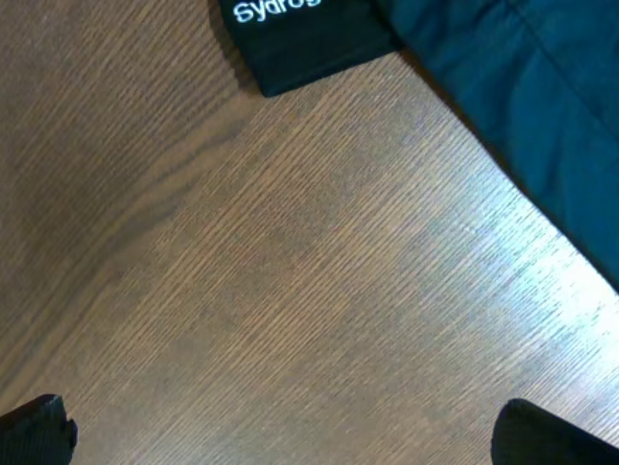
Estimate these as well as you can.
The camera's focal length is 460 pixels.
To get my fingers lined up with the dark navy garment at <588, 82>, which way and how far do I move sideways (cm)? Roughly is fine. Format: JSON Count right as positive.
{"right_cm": 14}

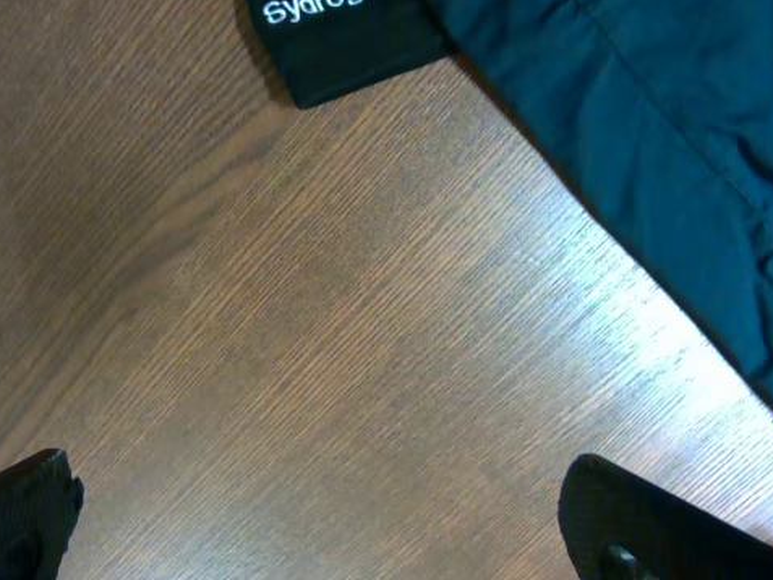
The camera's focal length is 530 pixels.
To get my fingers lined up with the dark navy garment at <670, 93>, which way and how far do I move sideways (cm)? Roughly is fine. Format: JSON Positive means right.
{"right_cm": 14}

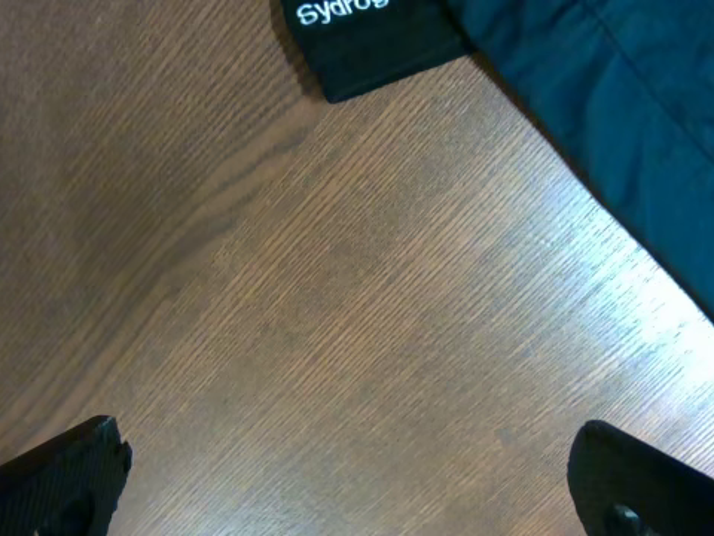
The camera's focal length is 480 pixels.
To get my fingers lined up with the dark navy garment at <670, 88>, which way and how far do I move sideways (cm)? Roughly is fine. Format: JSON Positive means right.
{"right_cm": 14}

